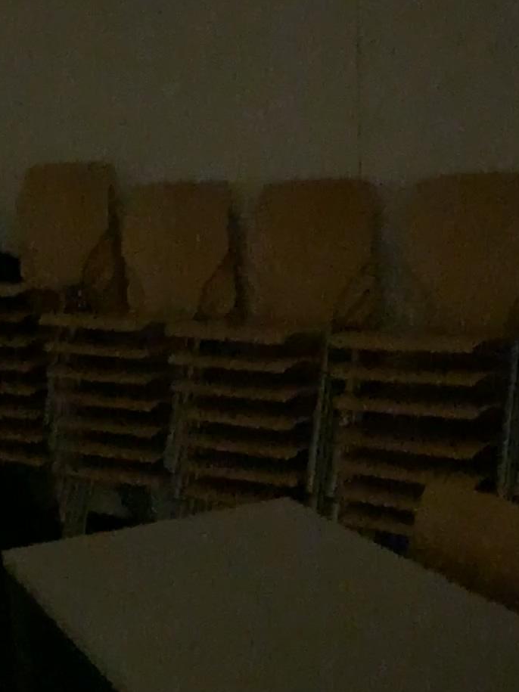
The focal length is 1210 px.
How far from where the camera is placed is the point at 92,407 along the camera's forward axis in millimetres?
3828

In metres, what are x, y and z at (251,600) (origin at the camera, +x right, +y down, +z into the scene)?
(-0.01, 0.40, 1.88)

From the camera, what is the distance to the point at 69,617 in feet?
6.17

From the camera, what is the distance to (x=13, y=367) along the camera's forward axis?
3944mm

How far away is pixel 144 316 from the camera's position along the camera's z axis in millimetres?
3854

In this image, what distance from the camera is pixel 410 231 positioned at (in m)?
3.56

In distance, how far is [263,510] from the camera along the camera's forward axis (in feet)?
7.67

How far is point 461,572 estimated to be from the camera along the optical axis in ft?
6.70

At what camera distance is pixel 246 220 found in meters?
3.89

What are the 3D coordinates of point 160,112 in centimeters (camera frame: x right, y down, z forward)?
(-33, -77, 412)

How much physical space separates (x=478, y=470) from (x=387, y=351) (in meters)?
0.38

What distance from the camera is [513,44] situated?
3.33m

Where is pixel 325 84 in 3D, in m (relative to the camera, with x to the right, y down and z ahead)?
(0.20, -0.78, 3.71)
